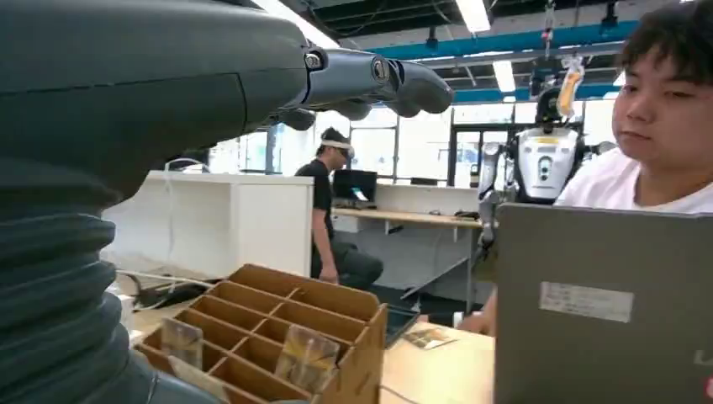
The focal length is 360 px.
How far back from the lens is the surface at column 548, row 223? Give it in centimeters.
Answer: Around 31.0 centimeters.
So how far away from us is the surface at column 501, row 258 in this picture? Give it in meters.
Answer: Looks like 0.329 meters.
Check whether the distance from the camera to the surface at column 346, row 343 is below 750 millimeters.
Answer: yes
